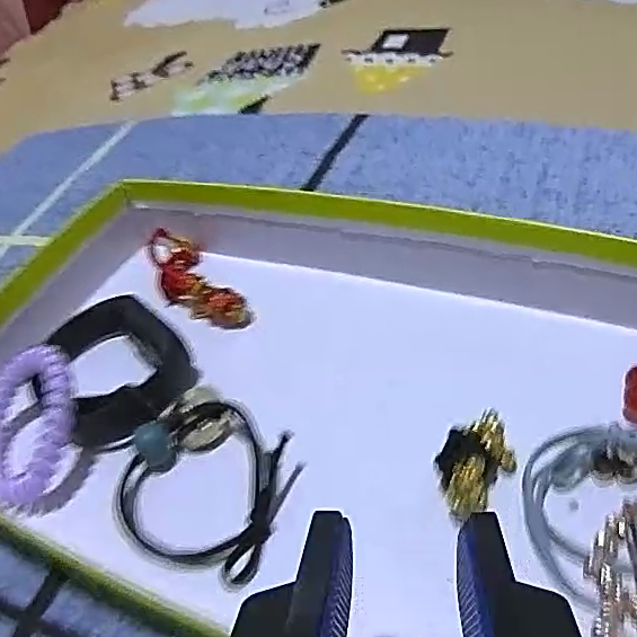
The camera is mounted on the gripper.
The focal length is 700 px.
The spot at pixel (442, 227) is 2.4 centimeters above the table.
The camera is 16.1 centimeters above the table.
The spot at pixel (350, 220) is 2.2 centimeters above the table.
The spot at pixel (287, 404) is 0.0 centimeters above the table.
